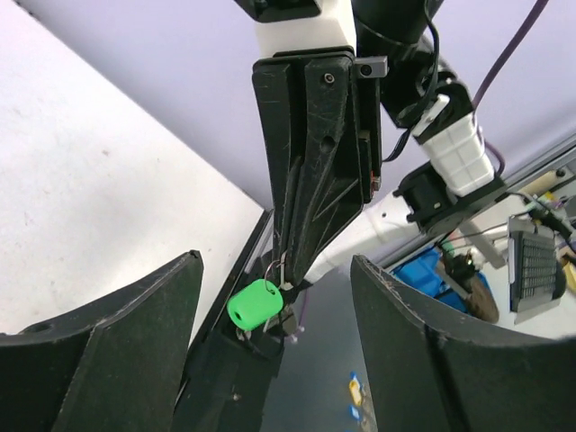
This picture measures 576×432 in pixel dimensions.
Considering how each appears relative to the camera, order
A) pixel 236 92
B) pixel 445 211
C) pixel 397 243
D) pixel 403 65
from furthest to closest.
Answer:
pixel 397 243, pixel 236 92, pixel 445 211, pixel 403 65

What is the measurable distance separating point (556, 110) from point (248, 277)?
64.9cm

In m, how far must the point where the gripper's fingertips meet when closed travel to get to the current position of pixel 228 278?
0.54

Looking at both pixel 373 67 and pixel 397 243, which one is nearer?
pixel 373 67

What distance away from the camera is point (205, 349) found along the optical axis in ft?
1.81

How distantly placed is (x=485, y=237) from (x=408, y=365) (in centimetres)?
85.1

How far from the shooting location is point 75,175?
0.58m

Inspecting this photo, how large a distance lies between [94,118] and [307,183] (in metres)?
0.64

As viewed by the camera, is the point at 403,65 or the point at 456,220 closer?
the point at 403,65

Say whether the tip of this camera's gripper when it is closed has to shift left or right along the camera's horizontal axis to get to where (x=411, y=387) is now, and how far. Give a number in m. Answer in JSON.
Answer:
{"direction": "right", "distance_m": 0.032}

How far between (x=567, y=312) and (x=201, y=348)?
2453 mm

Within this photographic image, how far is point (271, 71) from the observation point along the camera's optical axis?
0.19 meters

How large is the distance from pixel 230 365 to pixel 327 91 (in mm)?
494

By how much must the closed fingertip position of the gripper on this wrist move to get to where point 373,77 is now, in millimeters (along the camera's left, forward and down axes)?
(-54, 47, -96)

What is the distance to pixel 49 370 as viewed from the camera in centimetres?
5.6

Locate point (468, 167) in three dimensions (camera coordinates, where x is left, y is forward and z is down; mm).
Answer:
(-219, 422, -63)

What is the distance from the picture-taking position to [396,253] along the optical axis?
0.86 metres

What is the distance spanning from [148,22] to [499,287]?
2.46 m

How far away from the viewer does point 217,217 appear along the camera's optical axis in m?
0.74

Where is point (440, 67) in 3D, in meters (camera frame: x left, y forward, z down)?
(-0.131, 0.297, -0.129)

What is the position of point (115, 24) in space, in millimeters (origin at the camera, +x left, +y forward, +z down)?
(367, 753, -420)

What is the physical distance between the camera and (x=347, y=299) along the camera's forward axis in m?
0.87

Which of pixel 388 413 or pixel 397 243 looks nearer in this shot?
pixel 388 413

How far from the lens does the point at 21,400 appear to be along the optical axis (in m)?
0.06

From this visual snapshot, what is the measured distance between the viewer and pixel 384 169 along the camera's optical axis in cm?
80.1

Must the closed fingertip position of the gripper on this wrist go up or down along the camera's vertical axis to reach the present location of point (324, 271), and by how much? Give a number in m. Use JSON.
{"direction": "down", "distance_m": 0.067}

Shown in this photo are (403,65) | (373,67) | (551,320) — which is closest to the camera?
(373,67)
